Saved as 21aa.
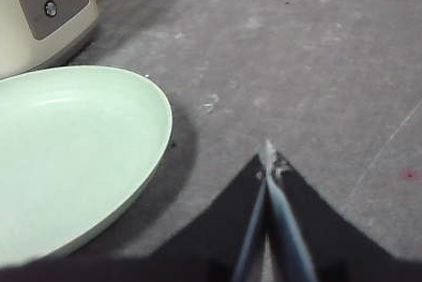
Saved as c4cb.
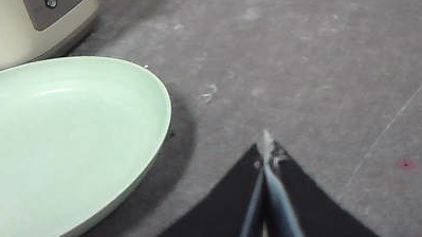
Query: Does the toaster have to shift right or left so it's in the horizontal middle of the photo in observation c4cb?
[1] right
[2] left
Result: 1
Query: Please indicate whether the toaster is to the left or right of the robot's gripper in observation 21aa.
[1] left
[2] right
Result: 1
